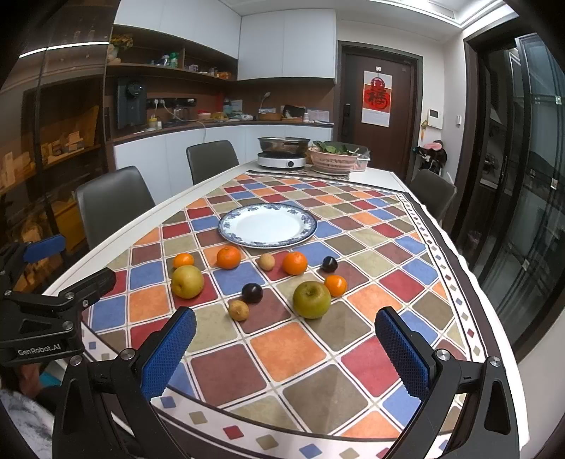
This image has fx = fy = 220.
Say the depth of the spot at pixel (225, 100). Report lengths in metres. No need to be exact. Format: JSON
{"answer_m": 2.14}

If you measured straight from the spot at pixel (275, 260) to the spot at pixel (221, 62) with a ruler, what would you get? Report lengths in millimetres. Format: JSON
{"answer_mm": 2384}

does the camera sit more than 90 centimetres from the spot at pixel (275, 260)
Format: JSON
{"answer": false}

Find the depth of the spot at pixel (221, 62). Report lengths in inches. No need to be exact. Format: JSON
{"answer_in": 64}

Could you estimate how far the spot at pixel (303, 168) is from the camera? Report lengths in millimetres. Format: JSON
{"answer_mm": 1064}

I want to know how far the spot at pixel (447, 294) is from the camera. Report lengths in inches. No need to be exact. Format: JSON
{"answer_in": 12}

